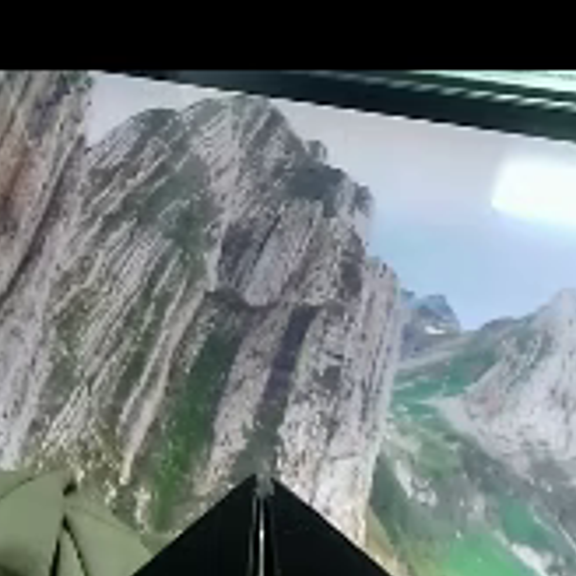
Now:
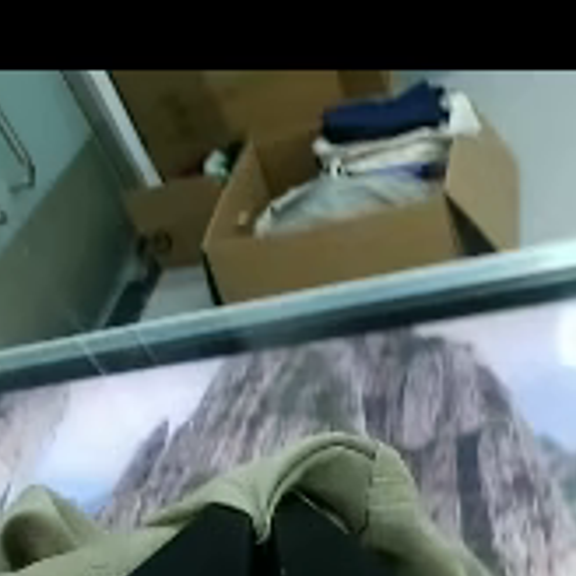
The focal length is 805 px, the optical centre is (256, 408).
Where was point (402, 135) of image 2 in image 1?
out of view
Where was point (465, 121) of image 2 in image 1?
out of view
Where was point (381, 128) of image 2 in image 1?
out of view
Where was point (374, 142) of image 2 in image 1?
out of view
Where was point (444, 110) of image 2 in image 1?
out of view
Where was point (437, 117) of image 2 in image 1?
out of view
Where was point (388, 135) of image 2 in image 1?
out of view
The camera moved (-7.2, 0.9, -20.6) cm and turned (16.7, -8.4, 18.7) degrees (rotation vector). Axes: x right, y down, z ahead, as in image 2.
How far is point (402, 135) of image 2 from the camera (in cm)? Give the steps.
Same point in image 1: out of view, so can't triangulate
Depth ≈ 177.3 cm
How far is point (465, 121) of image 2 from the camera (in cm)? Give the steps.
Same point in image 1: out of view, so can't triangulate
Depth ≈ 171.9 cm
